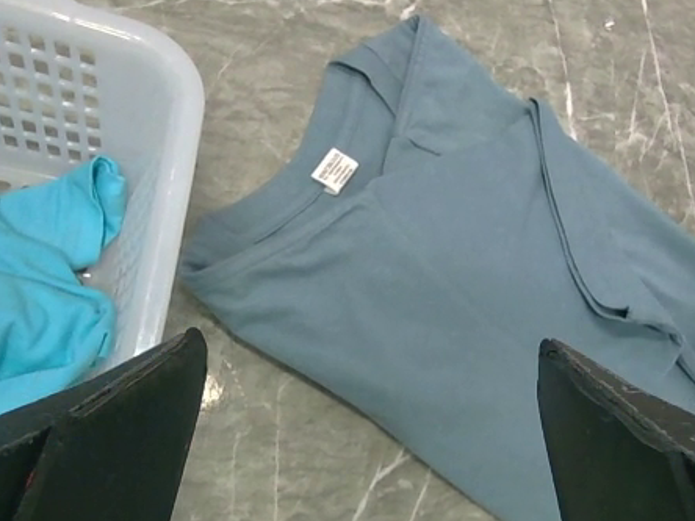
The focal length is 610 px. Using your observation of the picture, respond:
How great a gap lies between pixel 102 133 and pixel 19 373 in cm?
12.4

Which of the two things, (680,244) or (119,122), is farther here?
(680,244)

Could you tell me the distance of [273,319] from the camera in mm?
352

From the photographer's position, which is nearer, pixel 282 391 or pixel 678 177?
pixel 282 391

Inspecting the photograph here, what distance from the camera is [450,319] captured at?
15.21 inches

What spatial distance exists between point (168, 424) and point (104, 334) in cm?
16.5

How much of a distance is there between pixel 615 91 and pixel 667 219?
0.119 m

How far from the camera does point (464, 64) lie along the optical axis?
1.500 feet

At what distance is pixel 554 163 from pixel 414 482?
24.9 centimetres

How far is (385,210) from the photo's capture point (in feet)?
1.308

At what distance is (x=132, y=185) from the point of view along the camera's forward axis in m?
0.336

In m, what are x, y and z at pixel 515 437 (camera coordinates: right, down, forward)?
(0.105, 0.110, 0.372)

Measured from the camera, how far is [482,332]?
0.389 meters

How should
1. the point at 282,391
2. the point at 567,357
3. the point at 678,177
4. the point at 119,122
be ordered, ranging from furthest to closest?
the point at 678,177 → the point at 282,391 → the point at 119,122 → the point at 567,357

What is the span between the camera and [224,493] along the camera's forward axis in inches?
12.69

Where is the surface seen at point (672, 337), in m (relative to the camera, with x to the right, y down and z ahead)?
(0.228, 0.054, 0.411)

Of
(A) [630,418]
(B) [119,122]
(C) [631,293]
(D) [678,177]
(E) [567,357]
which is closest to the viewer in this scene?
(A) [630,418]

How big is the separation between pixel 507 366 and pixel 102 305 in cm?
24.0

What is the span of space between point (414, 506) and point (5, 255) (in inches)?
9.75

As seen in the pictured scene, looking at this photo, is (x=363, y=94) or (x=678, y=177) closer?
(x=363, y=94)

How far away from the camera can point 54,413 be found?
0.096 metres

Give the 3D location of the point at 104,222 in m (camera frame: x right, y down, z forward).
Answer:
(-0.129, -0.020, 0.336)

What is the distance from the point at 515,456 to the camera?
36.7 cm
